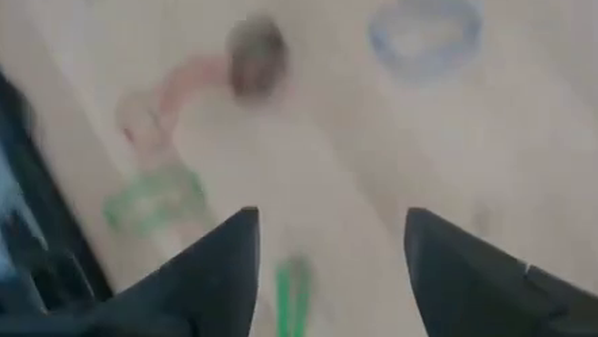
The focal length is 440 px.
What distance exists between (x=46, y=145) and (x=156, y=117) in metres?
0.095

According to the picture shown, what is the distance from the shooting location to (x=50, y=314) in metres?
0.268

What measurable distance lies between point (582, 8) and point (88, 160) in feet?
1.157

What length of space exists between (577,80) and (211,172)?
0.242 metres

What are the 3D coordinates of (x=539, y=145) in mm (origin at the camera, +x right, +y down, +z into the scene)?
(148, -14, 273)

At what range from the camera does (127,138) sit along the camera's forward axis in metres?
0.324

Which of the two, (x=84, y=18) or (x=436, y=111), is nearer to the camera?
(x=436, y=111)

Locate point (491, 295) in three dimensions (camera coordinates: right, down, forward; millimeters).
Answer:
(29, 19, 68)

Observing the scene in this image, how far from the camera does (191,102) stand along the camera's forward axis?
316 mm

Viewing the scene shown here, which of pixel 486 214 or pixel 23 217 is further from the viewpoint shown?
pixel 23 217

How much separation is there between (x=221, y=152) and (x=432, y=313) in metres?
0.238

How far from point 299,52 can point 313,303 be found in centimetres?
17.0

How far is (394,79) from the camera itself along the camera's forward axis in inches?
11.47

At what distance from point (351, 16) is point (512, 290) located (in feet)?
0.864

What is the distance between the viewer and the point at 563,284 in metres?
0.067

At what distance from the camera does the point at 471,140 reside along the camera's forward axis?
28.0 centimetres

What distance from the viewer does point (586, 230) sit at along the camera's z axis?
266mm

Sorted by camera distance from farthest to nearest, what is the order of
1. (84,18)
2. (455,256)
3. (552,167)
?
1. (84,18)
2. (552,167)
3. (455,256)

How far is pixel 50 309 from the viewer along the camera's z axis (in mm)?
270

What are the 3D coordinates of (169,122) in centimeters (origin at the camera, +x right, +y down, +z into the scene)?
(-9.4, -3.4, 31.9)

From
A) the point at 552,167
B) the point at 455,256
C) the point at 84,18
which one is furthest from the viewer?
the point at 84,18

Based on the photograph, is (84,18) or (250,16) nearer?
(250,16)

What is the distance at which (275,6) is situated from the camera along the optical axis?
1.015ft
